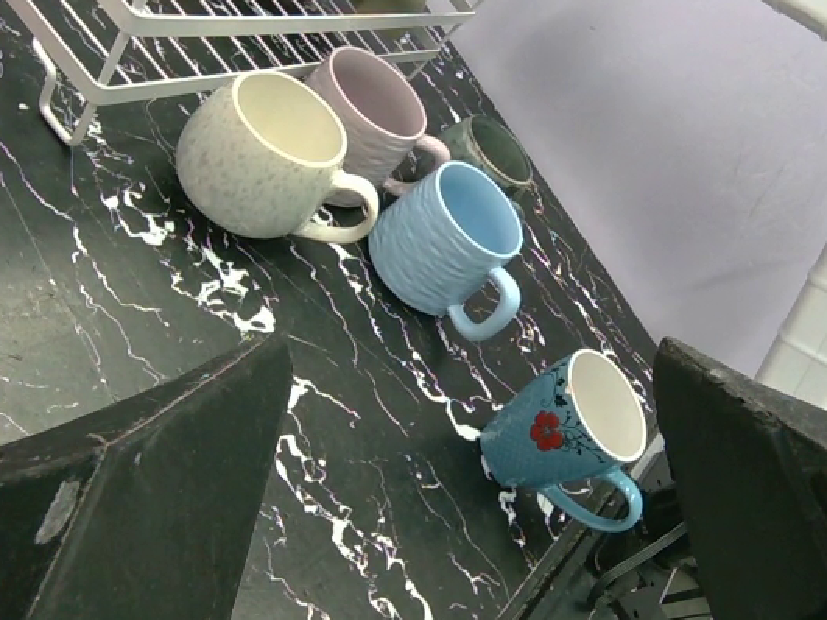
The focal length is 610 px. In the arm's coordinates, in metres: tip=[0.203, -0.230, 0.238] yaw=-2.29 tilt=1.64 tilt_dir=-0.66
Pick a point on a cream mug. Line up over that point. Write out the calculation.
Cream mug: at (260, 151)
Where the gripper would land: (129, 582)
Gap right in the picture ~ -0.038 m (measured parallel to the ground, though from here the point appears right of the landing spot)
Gap up in the picture ~ 0.203 m
Picture right, in the arm's axes = (cos(yaw), sin(yaw)) = (cos(-2.29), sin(-2.29)) = (-0.659, -0.752)
Picture up, in the arm's axes = (-sin(yaw), cos(yaw)) = (0.752, -0.659)
Move = gap right * picture right + gap up * picture up = -0.038 * (-0.659, -0.752) + 0.203 * (0.752, -0.659) = (0.178, -0.105) m
Target = tip + move = (0.203, -0.230) + (0.178, -0.105) = (0.381, -0.335) m
Distance to move = sqrt(0.178**2 + (-0.105)**2) = 0.207 m
Lined up before the move (within 0.02 m)? 0.207 >= 0.02, so no
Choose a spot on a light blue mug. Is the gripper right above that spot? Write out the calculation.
Light blue mug: at (447, 237)
Where the gripper would land: (129, 582)
Gap right in the picture ~ 0.103 m
Gap up in the picture ~ 0.240 m
Picture right, in the arm's axes = (cos(yaw), sin(yaw)) = (cos(-2.29), sin(-2.29)) = (-0.659, -0.752)
Picture up, in the arm's axes = (-sin(yaw), cos(yaw)) = (0.752, -0.659)
Move = gap right * picture right + gap up * picture up = 0.103 * (-0.659, -0.752) + 0.240 * (0.752, -0.659) = (0.113, -0.236) m
Target = tip + move = (0.203, -0.230) + (0.113, -0.236) = (0.316, -0.466) m
Distance to move = sqrt(0.113**2 + (-0.236)**2) = 0.262 m
Lined up (within 0.02 m)? 0.262 >= 0.02, so no
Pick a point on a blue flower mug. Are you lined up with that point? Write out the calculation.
Blue flower mug: at (575, 422)
Where the gripper would land: (129, 582)
Gap right in the picture ~ 0.198 m
Gap up in the picture ~ 0.117 m
Picture right, in the arm's axes = (cos(yaw), sin(yaw)) = (cos(-2.29), sin(-2.29)) = (-0.659, -0.752)
Picture up, in the arm's axes = (-sin(yaw), cos(yaw)) = (0.752, -0.659)
Move = gap right * picture right + gap up * picture up = 0.198 * (-0.659, -0.752) + 0.117 * (0.752, -0.659) = (-0.042, -0.226) m
Target = tip + move = (0.203, -0.230) + (-0.042, -0.226) = (0.161, -0.456) m
Distance to move = sqrt((-0.042)**2 + (-0.226)**2) = 0.230 m
Lined up (within 0.02 m)? 0.230 >= 0.02, so no
